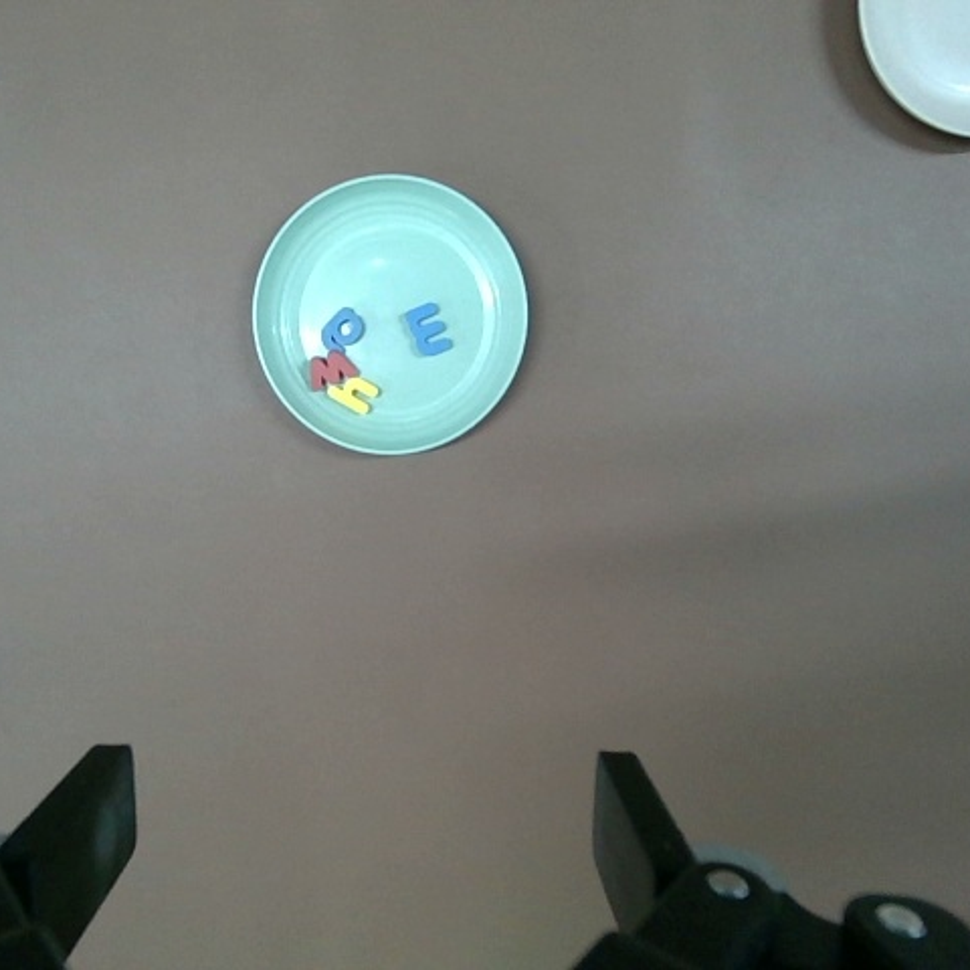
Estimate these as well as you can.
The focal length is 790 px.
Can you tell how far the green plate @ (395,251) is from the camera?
It's 0.579 m away.
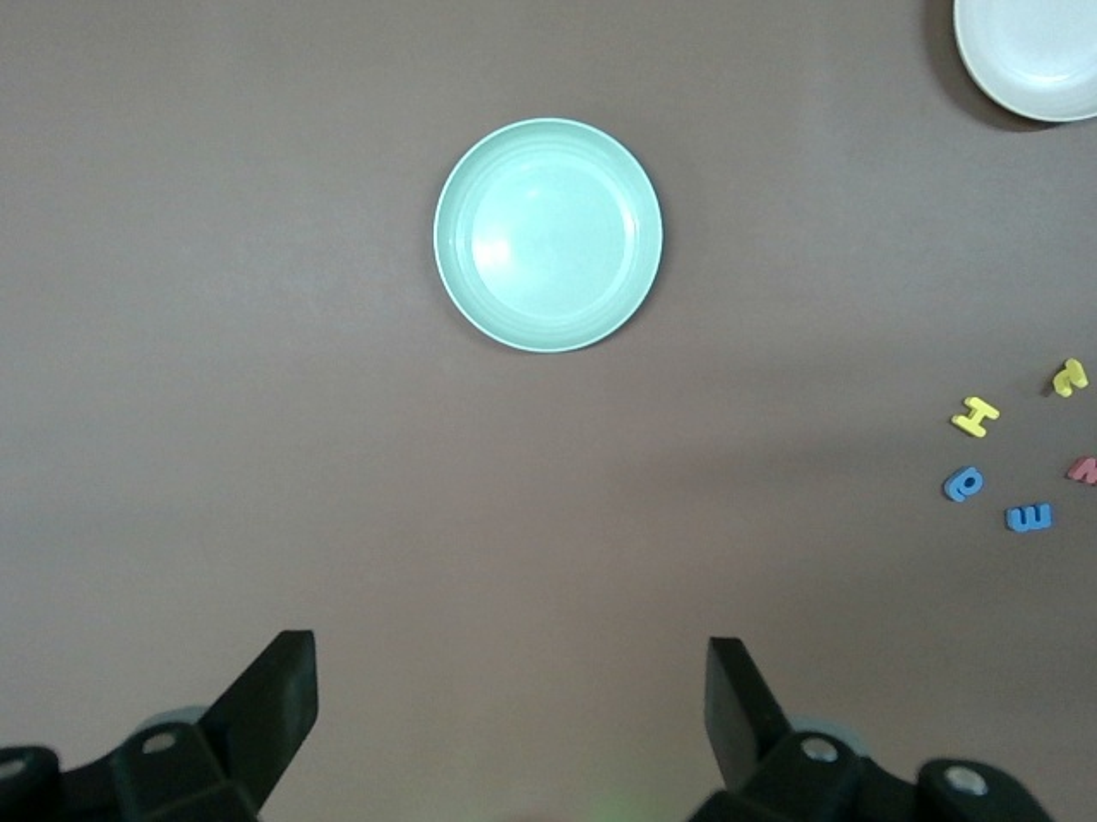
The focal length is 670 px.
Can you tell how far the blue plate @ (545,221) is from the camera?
It's 0.595 m away.
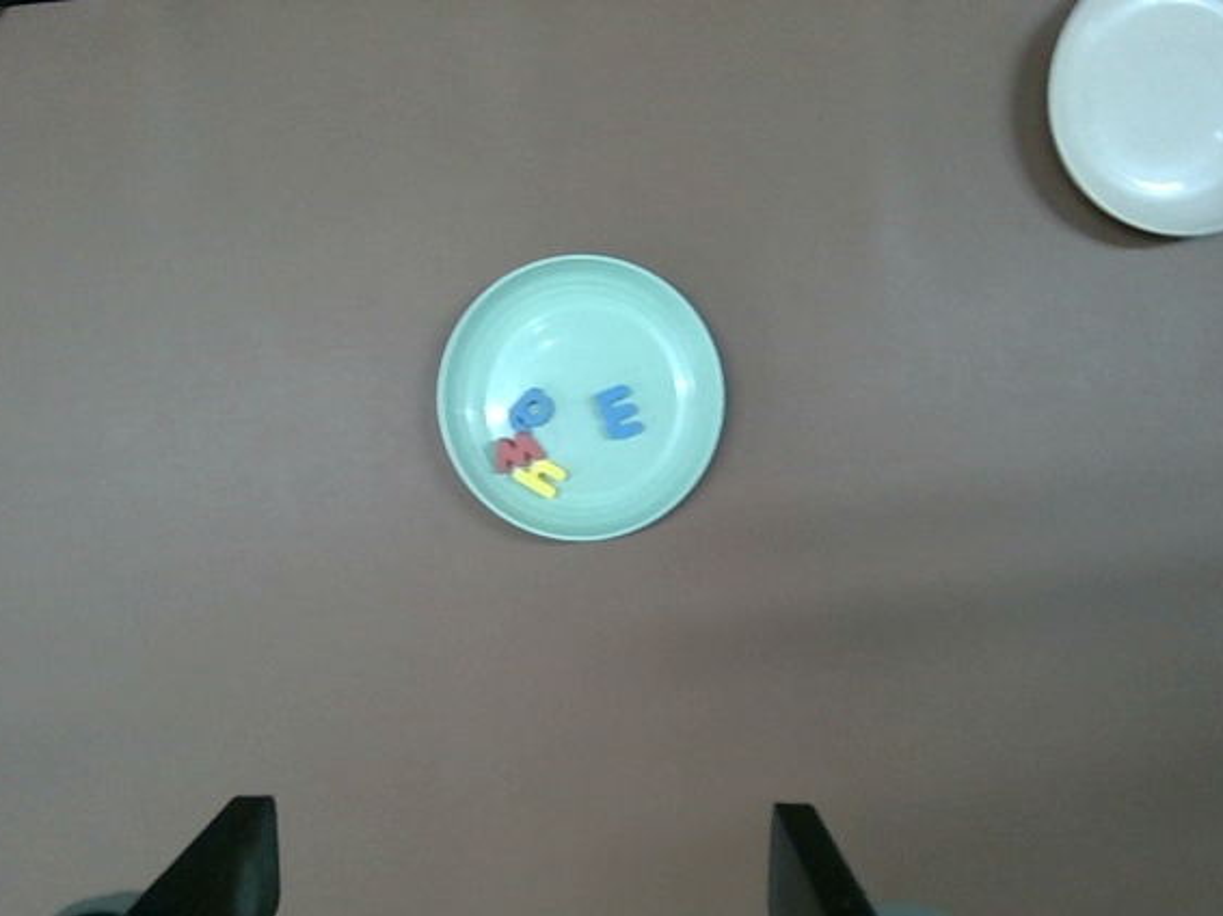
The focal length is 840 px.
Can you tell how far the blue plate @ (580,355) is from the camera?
It's 0.605 m away.
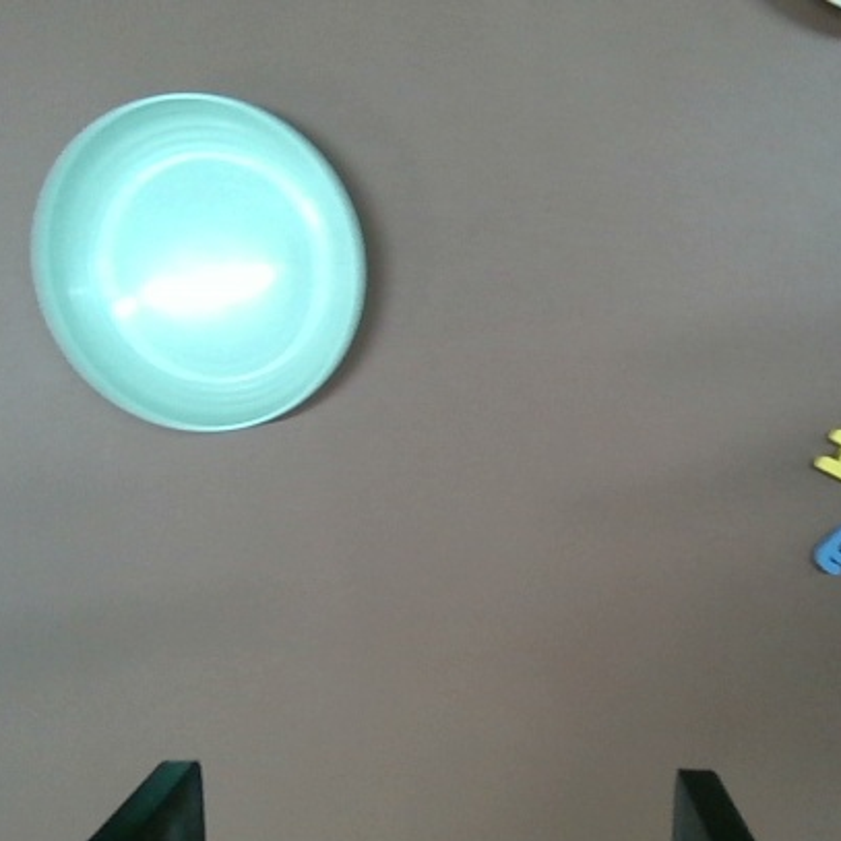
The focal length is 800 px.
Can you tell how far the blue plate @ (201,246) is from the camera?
It's 0.503 m away.
